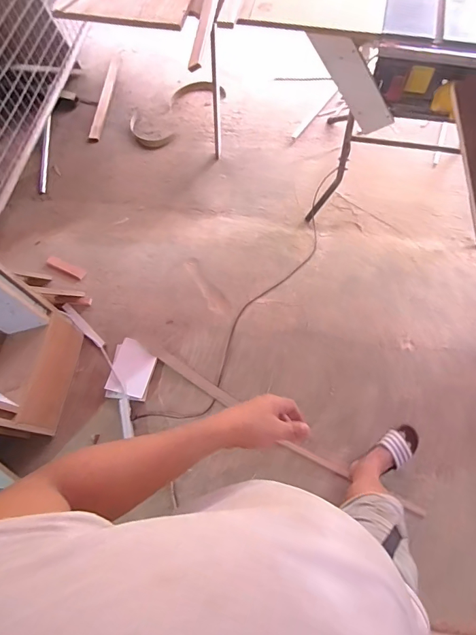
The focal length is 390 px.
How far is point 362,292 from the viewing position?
1.687 metres

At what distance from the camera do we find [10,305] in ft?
4.071

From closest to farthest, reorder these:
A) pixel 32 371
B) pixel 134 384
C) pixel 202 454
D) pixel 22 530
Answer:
1. pixel 22 530
2. pixel 202 454
3. pixel 32 371
4. pixel 134 384

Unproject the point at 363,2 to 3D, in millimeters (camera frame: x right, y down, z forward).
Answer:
(388, -971, 1189)

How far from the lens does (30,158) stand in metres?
2.030

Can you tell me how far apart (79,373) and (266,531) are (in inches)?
54.91

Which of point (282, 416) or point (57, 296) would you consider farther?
point (57, 296)

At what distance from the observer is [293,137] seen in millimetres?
2085

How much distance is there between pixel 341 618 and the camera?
0.844 ft

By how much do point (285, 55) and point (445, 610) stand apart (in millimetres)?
2668

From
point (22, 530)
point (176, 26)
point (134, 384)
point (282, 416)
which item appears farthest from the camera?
point (134, 384)

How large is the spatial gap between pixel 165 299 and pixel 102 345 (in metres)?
0.324

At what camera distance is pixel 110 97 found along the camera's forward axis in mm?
2363

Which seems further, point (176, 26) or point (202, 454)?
point (176, 26)

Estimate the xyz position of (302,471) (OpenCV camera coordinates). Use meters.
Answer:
(0.238, 0.567, 1.423)

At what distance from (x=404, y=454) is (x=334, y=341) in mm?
493

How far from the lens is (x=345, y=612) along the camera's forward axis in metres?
0.268

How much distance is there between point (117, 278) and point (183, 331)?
40.1 cm

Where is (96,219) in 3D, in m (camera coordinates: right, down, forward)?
(-0.716, -0.498, 1.996)

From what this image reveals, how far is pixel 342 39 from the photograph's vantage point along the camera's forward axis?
4.062 feet

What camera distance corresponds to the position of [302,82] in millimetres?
2288

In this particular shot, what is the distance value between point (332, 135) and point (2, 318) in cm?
192.0

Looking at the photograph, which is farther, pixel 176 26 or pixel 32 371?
pixel 32 371
